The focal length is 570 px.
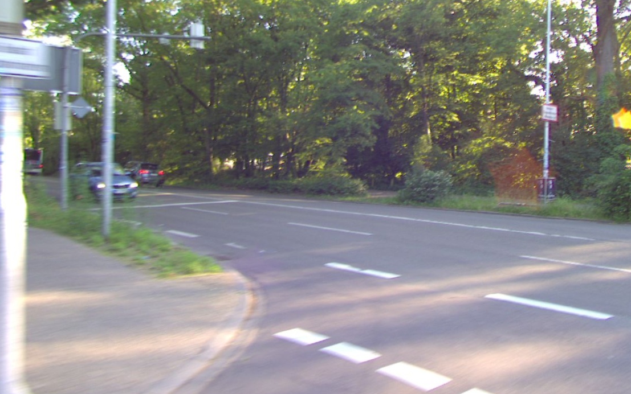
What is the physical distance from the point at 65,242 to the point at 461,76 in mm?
33899

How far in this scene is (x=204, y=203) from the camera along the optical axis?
2117 centimetres

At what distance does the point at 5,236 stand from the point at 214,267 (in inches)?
168

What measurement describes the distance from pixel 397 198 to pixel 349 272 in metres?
17.5

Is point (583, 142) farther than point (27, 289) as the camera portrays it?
Yes

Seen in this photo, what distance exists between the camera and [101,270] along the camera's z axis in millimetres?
7664

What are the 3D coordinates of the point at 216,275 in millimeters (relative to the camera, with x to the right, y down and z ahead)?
(-1334, 1026, 7740)

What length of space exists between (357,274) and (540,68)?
27.9 metres

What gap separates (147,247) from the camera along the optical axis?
9.71 metres

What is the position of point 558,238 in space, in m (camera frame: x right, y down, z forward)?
(5.13, 0.84, 11.73)

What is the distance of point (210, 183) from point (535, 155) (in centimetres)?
2090

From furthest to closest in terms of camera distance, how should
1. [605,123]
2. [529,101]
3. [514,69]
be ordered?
[514,69] > [529,101] > [605,123]

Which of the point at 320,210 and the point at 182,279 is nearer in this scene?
the point at 182,279

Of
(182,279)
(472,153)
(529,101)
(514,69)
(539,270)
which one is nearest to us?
(182,279)

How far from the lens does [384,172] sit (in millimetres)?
38274

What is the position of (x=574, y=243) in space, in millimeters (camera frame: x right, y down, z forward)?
(5132, 878, 10962)

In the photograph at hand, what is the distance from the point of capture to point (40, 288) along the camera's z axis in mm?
6583

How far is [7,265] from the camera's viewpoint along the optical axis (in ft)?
24.3

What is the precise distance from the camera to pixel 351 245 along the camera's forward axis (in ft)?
35.6

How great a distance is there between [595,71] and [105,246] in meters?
26.3

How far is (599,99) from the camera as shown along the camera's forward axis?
25528 mm

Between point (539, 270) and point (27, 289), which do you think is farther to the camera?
point (539, 270)

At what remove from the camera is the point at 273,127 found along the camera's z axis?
106 feet
